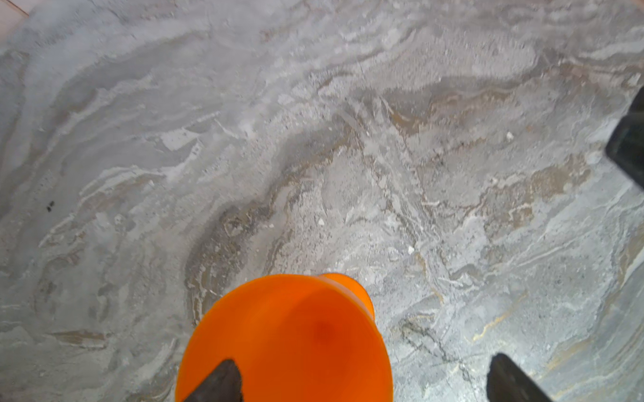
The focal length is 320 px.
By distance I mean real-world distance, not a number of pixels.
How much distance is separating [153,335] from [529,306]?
13.10 inches

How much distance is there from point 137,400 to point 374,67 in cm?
35.2

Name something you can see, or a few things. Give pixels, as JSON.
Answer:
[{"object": "orange wine glass", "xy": [291, 357]}]

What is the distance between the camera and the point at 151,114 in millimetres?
340

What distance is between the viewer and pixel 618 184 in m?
0.268

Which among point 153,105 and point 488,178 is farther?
point 153,105

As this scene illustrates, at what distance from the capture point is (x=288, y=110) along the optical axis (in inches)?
12.70

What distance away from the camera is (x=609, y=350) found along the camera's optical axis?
0.251m

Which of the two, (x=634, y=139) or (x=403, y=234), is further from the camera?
(x=403, y=234)

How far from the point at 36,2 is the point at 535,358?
610mm

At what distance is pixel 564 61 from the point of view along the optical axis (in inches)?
11.50

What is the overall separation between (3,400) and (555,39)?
598 millimetres

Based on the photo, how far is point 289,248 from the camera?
0.994ft

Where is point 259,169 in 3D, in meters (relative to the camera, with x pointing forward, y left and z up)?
(0.318, 0.058, 0.029)

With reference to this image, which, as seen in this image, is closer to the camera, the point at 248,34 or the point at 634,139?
the point at 634,139

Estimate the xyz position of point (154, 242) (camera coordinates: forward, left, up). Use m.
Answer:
(0.320, 0.151, -0.034)

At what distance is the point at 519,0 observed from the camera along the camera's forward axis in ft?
1.009

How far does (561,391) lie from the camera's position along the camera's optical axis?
25.3cm
